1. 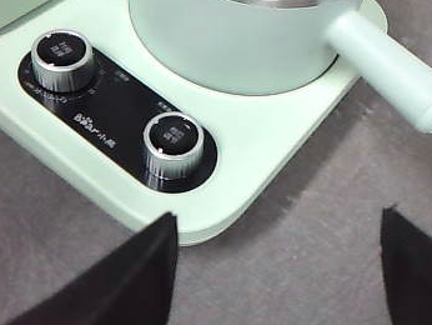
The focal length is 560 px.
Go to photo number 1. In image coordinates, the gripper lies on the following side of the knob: right.
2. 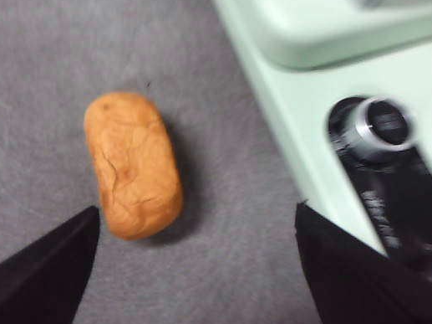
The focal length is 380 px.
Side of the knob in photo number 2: right.
